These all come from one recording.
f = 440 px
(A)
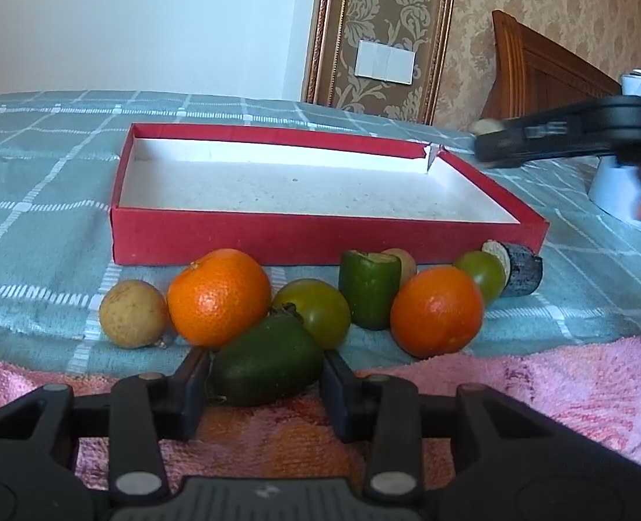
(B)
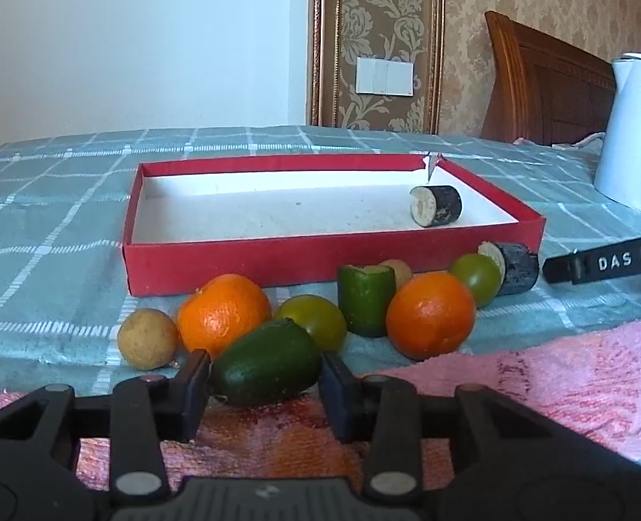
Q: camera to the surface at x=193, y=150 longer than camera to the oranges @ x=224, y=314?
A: yes
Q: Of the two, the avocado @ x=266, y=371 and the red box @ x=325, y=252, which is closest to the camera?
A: the avocado
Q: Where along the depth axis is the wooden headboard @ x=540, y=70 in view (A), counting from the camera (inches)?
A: 47.7 inches
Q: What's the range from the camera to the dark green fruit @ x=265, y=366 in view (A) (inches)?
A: 5.3 inches
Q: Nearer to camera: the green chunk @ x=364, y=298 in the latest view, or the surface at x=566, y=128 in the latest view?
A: the green chunk @ x=364, y=298 in the latest view
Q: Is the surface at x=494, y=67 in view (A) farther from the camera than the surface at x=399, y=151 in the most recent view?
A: yes
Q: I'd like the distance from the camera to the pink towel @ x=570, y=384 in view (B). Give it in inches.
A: 7.0 inches
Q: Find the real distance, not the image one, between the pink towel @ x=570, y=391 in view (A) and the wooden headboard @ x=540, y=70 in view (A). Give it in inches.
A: 54.7 inches
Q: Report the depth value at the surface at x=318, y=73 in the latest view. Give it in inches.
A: 36.4 inches
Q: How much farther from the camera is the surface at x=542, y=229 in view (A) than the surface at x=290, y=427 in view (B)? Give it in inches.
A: 6.5 inches
